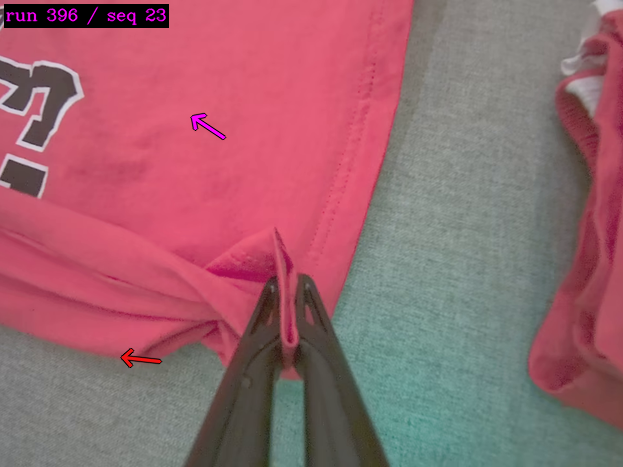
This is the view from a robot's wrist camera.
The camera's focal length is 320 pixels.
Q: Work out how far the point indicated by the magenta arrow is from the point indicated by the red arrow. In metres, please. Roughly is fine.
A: It comes to 0.11 metres.
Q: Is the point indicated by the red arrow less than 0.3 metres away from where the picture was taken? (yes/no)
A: yes
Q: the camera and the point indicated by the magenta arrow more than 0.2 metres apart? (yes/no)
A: no
